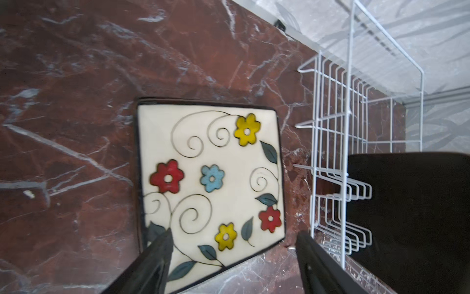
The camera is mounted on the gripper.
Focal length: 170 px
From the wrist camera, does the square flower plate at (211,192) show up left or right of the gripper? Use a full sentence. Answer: Relative to my fingers, the square flower plate at (211,192) is on my left.
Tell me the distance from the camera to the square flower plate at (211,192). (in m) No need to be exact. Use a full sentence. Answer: The camera sees the square flower plate at (211,192) at a depth of 0.23 metres.
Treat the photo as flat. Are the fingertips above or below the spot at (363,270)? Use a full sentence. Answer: In the photo, the fingertips are above the spot at (363,270).
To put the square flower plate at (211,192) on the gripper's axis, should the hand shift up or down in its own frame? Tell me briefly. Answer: You'd move down.
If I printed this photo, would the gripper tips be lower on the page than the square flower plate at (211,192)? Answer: Yes.
